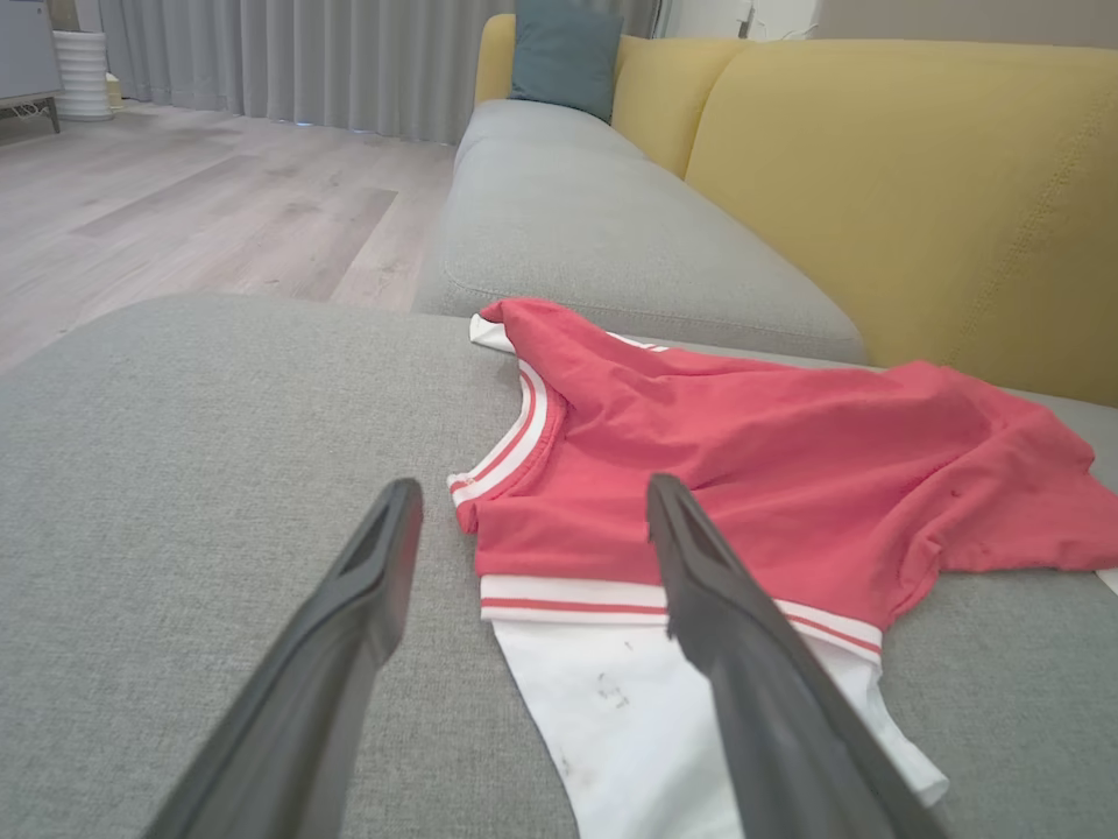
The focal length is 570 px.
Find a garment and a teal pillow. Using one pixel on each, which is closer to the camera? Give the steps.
Garment: at (875, 479), depth ≈ 29.8 cm
Teal pillow: at (564, 33), depth ≈ 235.7 cm
Comparison: 29.8 < 235.7
Closer to the camera: garment
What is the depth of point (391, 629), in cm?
8.3
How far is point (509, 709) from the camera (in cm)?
19.5
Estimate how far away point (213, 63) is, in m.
3.09
